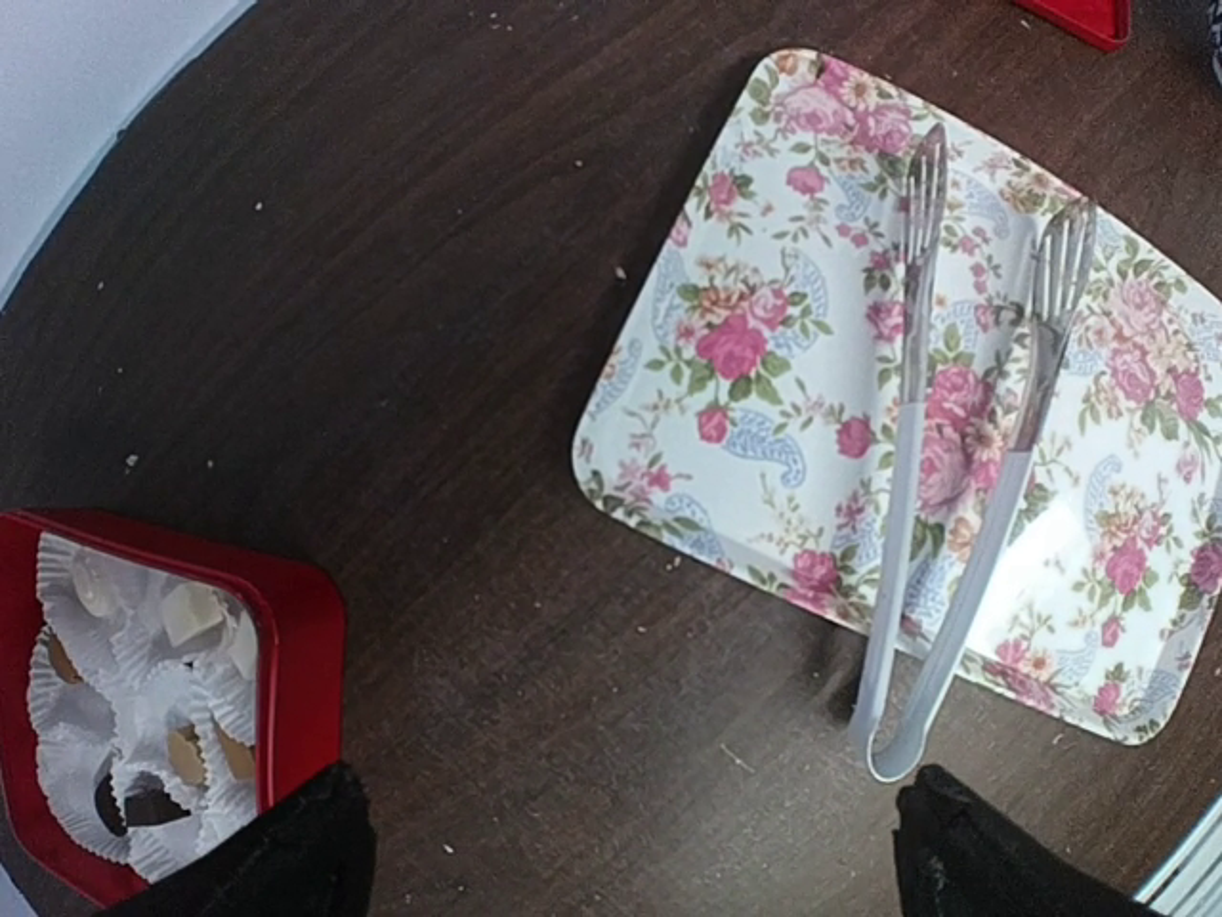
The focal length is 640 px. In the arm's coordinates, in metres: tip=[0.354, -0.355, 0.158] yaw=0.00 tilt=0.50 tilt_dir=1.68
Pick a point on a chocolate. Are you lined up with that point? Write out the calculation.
Chocolate: pixel (104, 797)
Going straight down, the gripper lands at: (655, 646)
Gap right in the image ≈ -0.278 m
Gap up in the image ≈ -0.103 m
Image right, in the arm's axes = (cos(yaw), sin(yaw)) = (cos(0.00), sin(0.00)) = (1.000, 0.000)
Image up, in the arm's axes = (-sin(yaw), cos(yaw)) = (0.000, 1.000)
Move = gap right × image right + gap up × image up = -0.278 × (1.000, 0.000) + (-0.103) × (0.000, 1.000) = (-0.278, -0.103) m
Goal = tip + move = (0.354, -0.355) + (-0.278, -0.103) = (0.076, -0.458) m
Distance to move = √((-0.278)² + (-0.103)²) = 0.296 m
Lined up (within 0.02 m)? 0.296 ≥ 0.02, so no
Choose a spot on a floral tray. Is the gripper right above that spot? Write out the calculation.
Floral tray: pixel (736, 434)
Going straight down, the gripper lands at: (655, 646)
Gap right in the image ≈ 0.029 m
Gap up in the image ≈ 0.079 m
Image right, in the arm's axes = (cos(yaw), sin(yaw)) = (cos(0.00), sin(0.00)) = (1.000, 0.000)
Image up, in the arm's axes = (-sin(yaw), cos(yaw)) = (0.000, 1.000)
Move = gap right × image right + gap up × image up = 0.029 × (1.000, 0.000) + 0.079 × (0.000, 1.000) = (0.029, 0.079) m
Goal = tip + move = (0.354, -0.355) + (0.029, 0.079) = (0.383, -0.276) m
Distance to move = √(0.029² + 0.079²) = 0.084 m
Lined up (within 0.02 m)? 0.084 ≥ 0.02, so no
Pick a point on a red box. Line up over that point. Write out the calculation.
Red box: pixel (294, 602)
Going straight down, the gripper lands at: (655, 646)
Gap right in the image ≈ -0.130 m
Gap up in the image ≈ 0.015 m
Image right, in the arm's axes = (cos(yaw), sin(yaw)) = (cos(0.00), sin(0.00)) = (1.000, 0.000)
Image up, in the arm's axes = (-sin(yaw), cos(yaw)) = (0.000, 1.000)
Move = gap right × image right + gap up × image up = -0.130 × (1.000, 0.000) + 0.015 × (0.000, 1.000) = (-0.130, 0.015) m
Goal = tip + move = (0.354, -0.355) + (-0.130, 0.015) = (0.224, -0.340) m
Distance to move = √((-0.130)² + 0.015²) = 0.131 m
Lined up before moving (within 0.02 m)? 0.131 ≥ 0.02, so no
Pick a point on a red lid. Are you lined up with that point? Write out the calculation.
Red lid: pixel (1100, 23)
Going straight down, the gripper lands at: (655, 646)
Gap right in the image ≈ 0.255 m
Gap up in the image ≈ 0.321 m
Image right, in the arm's axes = (cos(yaw), sin(yaw)) = (cos(0.00), sin(0.00)) = (1.000, 0.000)
Image up, in the arm's axes = (-sin(yaw), cos(yaw)) = (0.000, 1.000)
Move = gap right × image right + gap up × image up = 0.255 × (1.000, 0.000) + 0.321 × (0.000, 1.000) = (0.255, 0.321) m
Goal = tip + move = (0.354, -0.355) + (0.255, 0.321) = (0.609, -0.034) m
Distance to move = √(0.255² + 0.321²) = 0.410 m
Lined up (within 0.02 m)? 0.410 ≥ 0.02, so no
